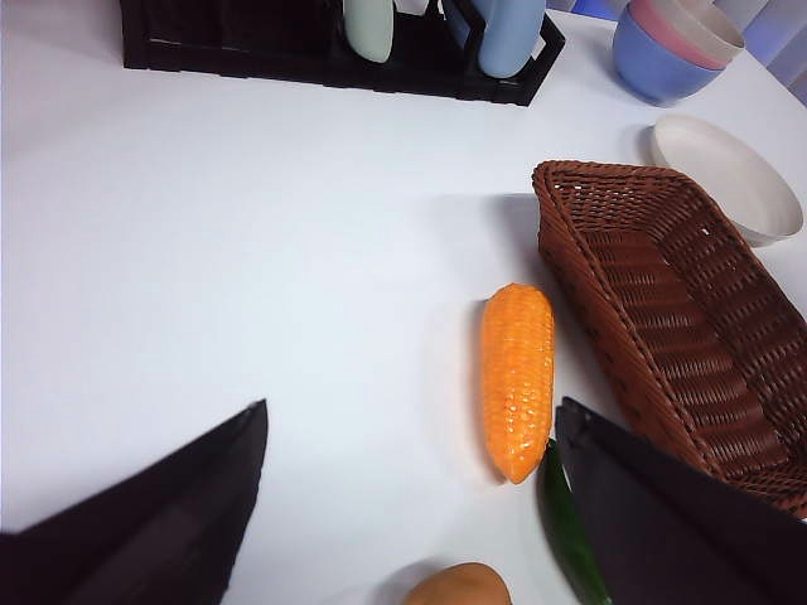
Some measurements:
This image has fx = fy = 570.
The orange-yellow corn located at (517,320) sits 25 centimetres from the gripper's fingertips.
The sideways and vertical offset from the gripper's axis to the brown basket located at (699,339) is 23 centimetres right and 12 centimetres down.
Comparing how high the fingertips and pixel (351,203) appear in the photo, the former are lower.
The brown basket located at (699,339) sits 41 centimetres from the gripper's fingertips.
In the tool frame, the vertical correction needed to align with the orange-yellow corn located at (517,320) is 7 centimetres down.
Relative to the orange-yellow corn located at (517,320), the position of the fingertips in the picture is lower.
